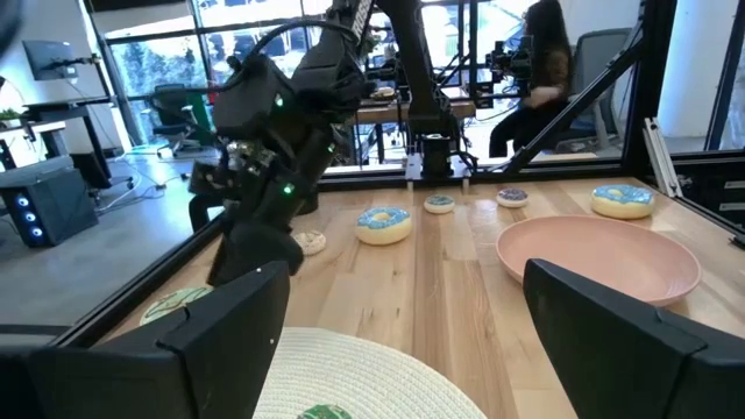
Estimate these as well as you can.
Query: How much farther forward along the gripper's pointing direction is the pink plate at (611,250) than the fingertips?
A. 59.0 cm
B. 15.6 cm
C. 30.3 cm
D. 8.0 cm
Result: C
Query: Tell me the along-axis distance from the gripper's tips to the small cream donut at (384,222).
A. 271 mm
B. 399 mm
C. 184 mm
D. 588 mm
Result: B
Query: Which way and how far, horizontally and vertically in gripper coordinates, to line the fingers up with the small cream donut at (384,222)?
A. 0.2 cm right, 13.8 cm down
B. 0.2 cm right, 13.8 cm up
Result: A
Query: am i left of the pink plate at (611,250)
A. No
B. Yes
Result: B
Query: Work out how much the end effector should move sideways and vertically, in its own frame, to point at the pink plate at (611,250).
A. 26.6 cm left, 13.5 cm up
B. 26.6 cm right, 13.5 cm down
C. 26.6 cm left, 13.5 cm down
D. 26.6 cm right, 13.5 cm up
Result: B
